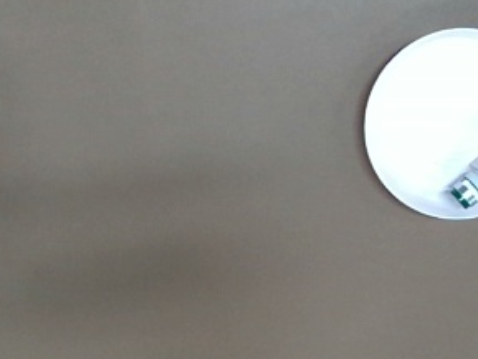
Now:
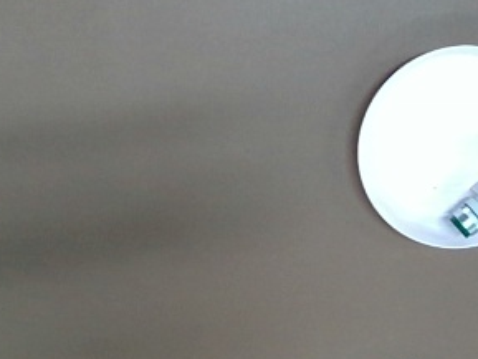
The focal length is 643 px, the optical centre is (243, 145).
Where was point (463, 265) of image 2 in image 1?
[463, 236]
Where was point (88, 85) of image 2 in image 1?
[116, 61]
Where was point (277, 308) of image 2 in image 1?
[287, 276]
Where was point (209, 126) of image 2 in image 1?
[226, 101]
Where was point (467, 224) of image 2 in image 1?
[466, 195]
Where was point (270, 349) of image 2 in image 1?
[280, 316]
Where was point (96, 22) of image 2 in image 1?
[126, 3]
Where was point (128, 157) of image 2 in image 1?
[151, 129]
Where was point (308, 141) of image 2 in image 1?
[318, 116]
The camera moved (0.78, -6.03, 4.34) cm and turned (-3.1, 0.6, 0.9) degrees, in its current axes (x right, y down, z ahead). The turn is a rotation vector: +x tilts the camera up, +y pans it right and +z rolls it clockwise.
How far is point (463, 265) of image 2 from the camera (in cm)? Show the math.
In image 1: (463, 236)
Lens distortion: small
Without the rotation = (463, 236) rotated by (3.1, -0.6, -0.9) degrees = (455, 197)
Disparity in y = 197 - 265 = -68 px
Pixels from centre = 197 - 145 = 52 px
Depth = (focal length · move down - pixels from centre · move ahead) / disparity = (643 · (-6.03) - 52 · 4.34) / (-68) = (-3877.29 - 225.68) / (-68) = -4102.97 / (-68) = 60.3 cm
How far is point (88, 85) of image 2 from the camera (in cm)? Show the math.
In image 1: (116, 61)
Lens distortion: small
Without the rotation = (116, 61) rotated by (3.1, -0.6, -0.9) degrees = (106, 27)
Disparity in y = 27 - 85 = -58 px
Pixels from centre = 27 - 145 = -118 px
Depth = (focal length · move down - pixels from centre · move ahead) / disparity = (643 · (-6.03) - (-118) · 4.34) / (-58) = (-3877.29 - (-512.12)) / (-58) = -3365.17 / (-58) = 58.0 cm
